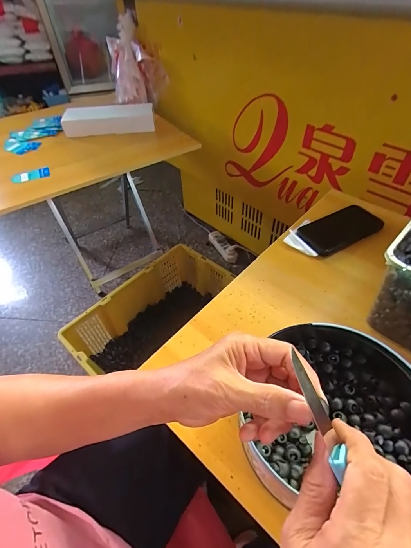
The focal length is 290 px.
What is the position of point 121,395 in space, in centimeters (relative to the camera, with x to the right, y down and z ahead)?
(-7.5, 10.8, 25.7)

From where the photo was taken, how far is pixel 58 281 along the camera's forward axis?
1209 mm

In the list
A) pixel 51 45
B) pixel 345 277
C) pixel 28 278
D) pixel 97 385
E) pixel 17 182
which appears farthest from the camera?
pixel 51 45

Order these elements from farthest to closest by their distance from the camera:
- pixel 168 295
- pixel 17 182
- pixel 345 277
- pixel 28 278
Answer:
pixel 28 278
pixel 168 295
pixel 17 182
pixel 345 277

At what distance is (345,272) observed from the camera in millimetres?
494

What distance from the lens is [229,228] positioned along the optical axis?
1263 millimetres

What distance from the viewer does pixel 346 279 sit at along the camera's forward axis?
0.482 metres

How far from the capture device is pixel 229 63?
1.120 meters

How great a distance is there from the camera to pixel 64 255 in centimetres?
128.7

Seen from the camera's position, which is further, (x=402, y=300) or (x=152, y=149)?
(x=152, y=149)

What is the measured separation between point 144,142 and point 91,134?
188 millimetres

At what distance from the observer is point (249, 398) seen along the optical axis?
20.9 cm

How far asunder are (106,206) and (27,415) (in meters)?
1.396

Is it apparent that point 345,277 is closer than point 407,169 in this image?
Yes

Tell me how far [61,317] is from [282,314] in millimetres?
922

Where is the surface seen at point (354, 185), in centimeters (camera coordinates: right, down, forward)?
(35.1, -20.9, 68.1)

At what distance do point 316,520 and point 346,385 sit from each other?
0.195 meters

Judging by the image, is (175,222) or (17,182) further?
(175,222)

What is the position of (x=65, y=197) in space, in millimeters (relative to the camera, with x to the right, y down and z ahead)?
(-761, -414, 1569)

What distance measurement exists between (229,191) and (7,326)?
970 millimetres

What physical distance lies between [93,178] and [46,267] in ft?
2.315

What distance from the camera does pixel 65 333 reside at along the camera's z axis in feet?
2.576

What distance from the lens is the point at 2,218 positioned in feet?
4.816
